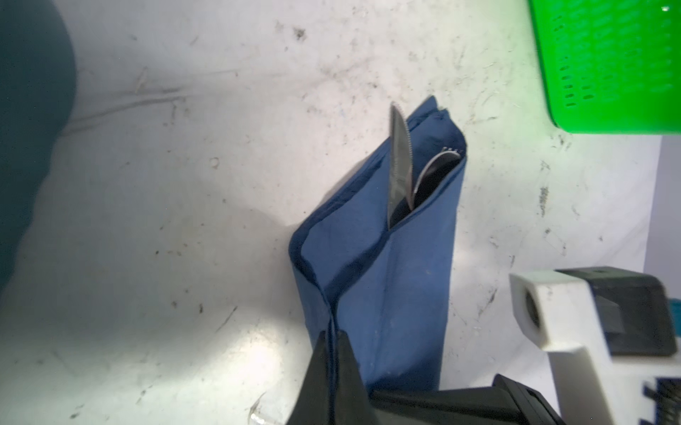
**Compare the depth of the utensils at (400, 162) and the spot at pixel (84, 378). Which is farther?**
utensils at (400, 162)

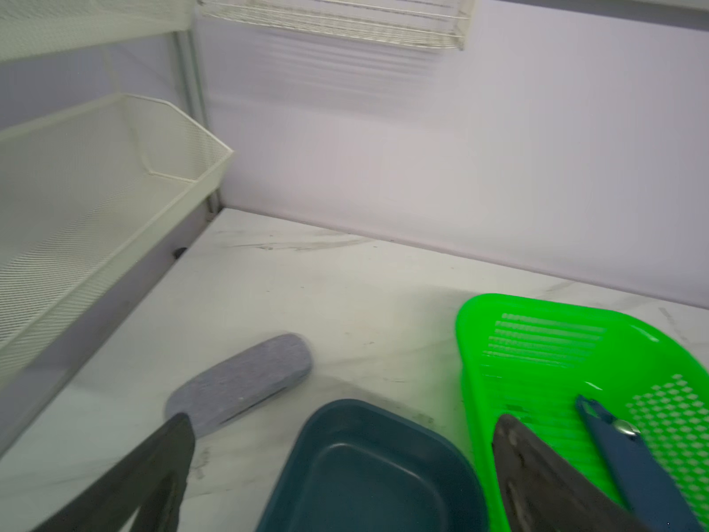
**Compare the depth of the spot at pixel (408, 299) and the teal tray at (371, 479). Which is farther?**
spot at pixel (408, 299)

